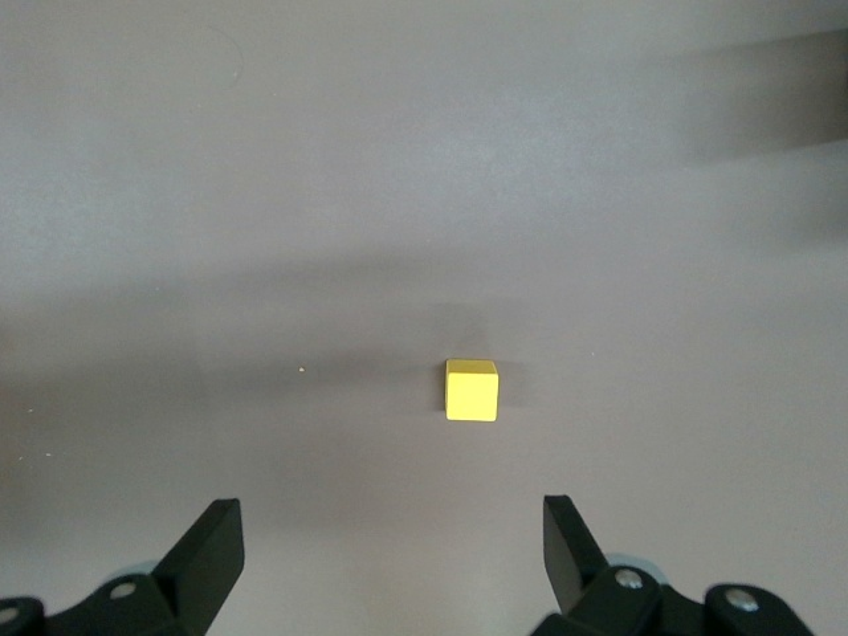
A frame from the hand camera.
How far away from the viewer does the yellow block located at (472, 378) sit, in inches? Reply in plain English.
About 20.0 inches.
Estimate the yellow block located at (472, 378)'s real width, not how big it looks in the image. (Unit: inches) Reply in plain English.
About 2.0 inches across.
